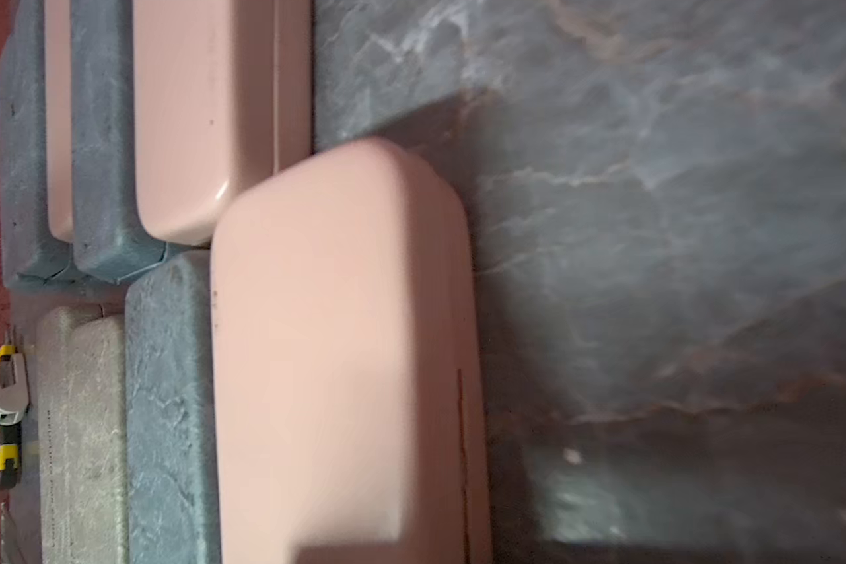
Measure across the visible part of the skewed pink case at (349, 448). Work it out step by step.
Real size ≈ 6.4 cm
Opposite edges: (218, 456), (483, 441)
Size in pixels = √((483 - 218)² + (456 - 441)²) = 265 px
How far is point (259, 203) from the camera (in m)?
0.10
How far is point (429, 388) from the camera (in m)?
0.08
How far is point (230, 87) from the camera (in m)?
0.12
